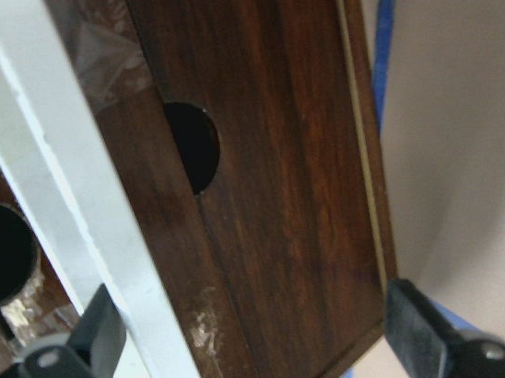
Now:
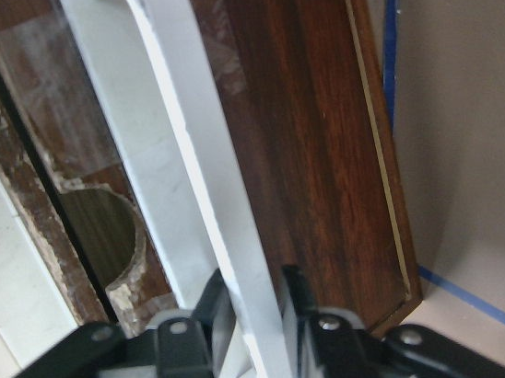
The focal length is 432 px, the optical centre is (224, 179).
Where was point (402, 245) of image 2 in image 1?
[384, 260]
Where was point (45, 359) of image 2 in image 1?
on the gripper
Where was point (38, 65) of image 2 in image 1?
out of view
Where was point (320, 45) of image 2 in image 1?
[301, 32]
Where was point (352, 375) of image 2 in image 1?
on the gripper
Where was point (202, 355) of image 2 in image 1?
on the gripper
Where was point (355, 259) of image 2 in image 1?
[332, 280]
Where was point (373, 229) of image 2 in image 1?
[354, 245]
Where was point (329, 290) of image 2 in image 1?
[303, 315]
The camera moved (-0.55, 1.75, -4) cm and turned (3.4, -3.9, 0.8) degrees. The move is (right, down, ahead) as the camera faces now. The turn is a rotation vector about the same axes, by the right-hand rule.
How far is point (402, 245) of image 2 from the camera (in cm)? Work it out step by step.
In image 1: (384, 260)
Lens distortion: small
Without the rotation = (384, 260) rotated by (-3.4, 3.9, -0.8) degrees = (422, 287)
Disparity in y = 287 - 245 = 42 px
Pixels from centre = 287 - 179 = 108 px
Depth = (focal length · move down - pixels from centre · move ahead) / disparity = (432 · 1.75 - 108 · (-4)) / 42 = (756 - (-432)) / 42 = 1188 / 42 = 28.3 cm
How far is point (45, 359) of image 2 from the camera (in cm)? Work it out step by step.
In image 1: it moves with the camera, so can't triangulate
Depth by eye ≈ 9.9 cm
